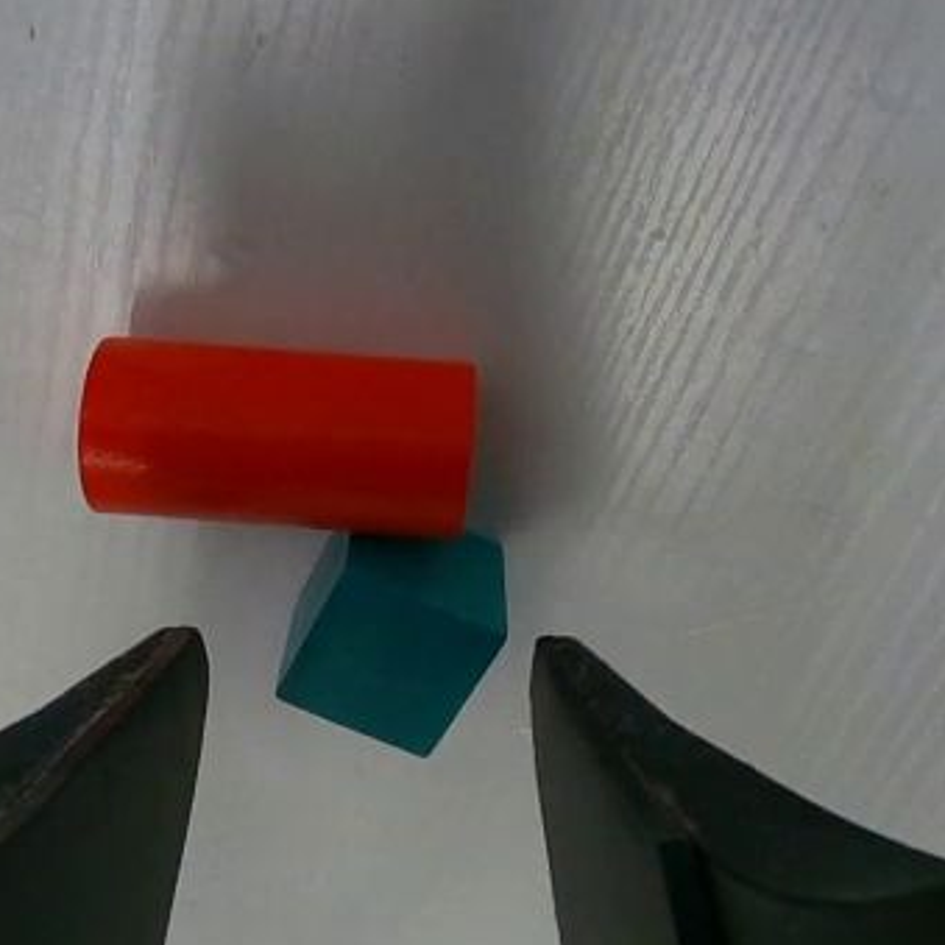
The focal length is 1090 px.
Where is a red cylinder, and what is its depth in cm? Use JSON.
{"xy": [193, 430], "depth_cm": 13.7}
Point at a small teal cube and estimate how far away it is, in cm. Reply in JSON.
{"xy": [400, 623], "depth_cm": 14.8}
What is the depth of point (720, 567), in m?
0.169
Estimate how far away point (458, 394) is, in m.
0.139
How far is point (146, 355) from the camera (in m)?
0.140
